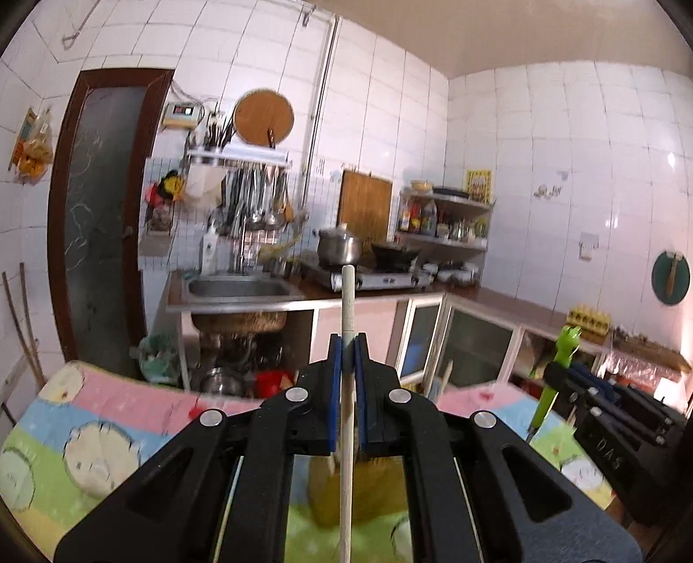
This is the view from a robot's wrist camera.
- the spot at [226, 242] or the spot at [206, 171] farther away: spot at [226, 242]
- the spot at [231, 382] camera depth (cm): 117
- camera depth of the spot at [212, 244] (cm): 132
